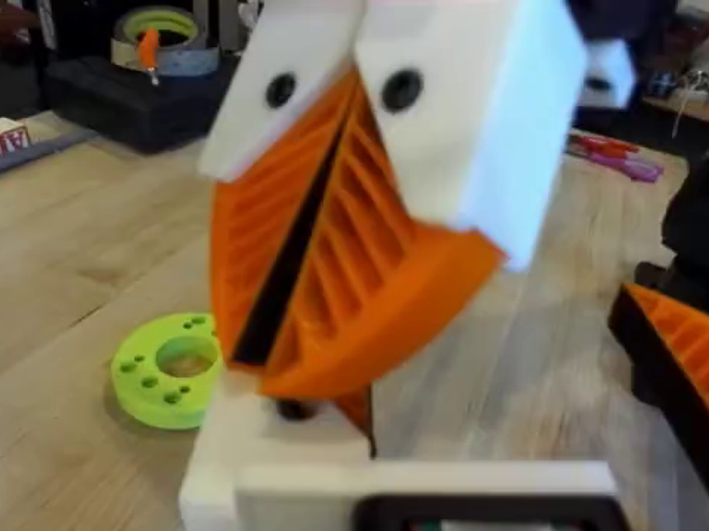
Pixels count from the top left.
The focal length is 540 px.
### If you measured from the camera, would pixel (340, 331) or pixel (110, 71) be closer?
pixel (340, 331)

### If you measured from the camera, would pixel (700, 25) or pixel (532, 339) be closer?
pixel (532, 339)

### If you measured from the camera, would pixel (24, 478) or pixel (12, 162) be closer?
pixel (24, 478)

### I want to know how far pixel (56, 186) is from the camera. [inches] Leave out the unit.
21

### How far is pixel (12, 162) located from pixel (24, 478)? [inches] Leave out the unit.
15

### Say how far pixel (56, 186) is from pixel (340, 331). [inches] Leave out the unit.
20

